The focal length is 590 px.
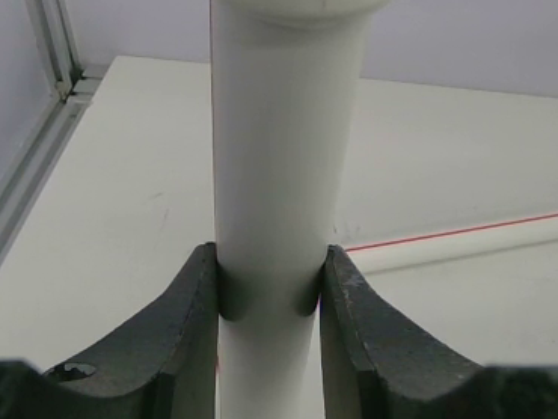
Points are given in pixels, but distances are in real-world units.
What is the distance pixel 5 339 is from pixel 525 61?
0.55m

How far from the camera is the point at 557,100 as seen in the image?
0.63 m

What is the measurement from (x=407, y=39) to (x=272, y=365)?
1.735ft

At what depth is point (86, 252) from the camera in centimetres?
47.9

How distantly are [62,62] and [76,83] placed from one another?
0.03 m

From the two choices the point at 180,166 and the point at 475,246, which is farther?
the point at 180,166

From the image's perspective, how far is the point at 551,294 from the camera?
465 millimetres

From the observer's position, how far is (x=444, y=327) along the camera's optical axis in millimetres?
442

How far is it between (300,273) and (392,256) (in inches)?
14.57

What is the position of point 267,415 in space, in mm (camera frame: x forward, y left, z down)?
(163, 3, 56)

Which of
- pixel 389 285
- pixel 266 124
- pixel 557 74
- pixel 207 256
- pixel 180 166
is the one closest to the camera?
pixel 266 124

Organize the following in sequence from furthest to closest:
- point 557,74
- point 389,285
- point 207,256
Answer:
point 557,74 > point 389,285 > point 207,256

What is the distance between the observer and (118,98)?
2.014 feet

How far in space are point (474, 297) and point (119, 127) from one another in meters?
0.36

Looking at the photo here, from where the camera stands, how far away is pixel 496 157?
56.9 centimetres

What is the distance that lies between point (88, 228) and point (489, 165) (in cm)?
37.1

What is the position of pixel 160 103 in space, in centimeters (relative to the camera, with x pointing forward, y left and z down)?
(61.0, 12.2, -11.0)

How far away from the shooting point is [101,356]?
0.08 metres

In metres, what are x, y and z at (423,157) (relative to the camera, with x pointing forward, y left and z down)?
(0.566, -0.138, -0.050)

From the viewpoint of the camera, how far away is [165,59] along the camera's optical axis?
66.2cm

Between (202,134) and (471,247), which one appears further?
(202,134)

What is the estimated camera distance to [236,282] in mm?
125
